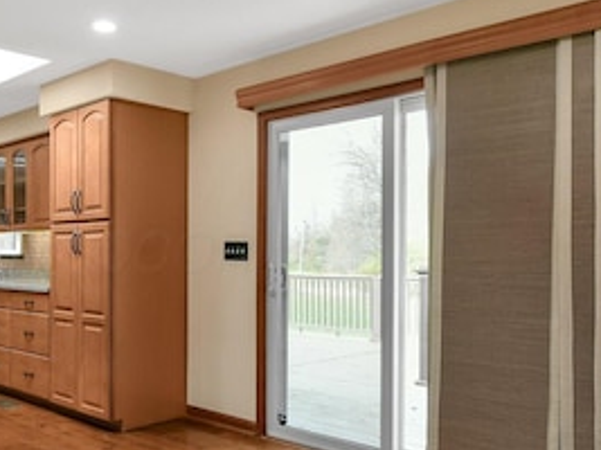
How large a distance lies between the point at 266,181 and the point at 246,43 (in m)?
0.88

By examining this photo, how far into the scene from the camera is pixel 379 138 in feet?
12.3

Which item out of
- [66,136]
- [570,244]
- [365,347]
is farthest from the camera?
[66,136]

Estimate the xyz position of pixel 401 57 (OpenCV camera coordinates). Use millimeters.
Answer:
(513, -881, 3423)

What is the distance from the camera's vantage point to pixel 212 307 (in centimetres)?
444

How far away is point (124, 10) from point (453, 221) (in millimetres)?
2046

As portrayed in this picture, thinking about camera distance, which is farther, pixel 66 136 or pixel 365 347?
pixel 66 136

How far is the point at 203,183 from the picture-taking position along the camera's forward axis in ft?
15.0

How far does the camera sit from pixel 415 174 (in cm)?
382

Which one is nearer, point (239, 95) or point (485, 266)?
point (485, 266)

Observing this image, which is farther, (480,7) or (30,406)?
(30,406)

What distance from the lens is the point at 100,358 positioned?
423cm

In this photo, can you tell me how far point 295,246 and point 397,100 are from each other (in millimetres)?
1122

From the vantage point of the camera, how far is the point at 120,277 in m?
4.24

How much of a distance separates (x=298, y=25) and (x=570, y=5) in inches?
55.5

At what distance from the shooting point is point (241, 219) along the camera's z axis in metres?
4.30

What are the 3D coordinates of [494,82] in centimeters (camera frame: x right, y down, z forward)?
(92, -69, 319)

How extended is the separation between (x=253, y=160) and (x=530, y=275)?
1973mm

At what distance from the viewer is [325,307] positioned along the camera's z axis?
3.99 metres

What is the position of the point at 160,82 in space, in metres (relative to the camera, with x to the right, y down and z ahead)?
(-1.03, -1.02, 4.47)

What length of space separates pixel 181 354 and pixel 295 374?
37.7 inches

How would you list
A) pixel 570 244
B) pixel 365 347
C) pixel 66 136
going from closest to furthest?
pixel 570 244
pixel 365 347
pixel 66 136

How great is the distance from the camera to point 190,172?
469cm
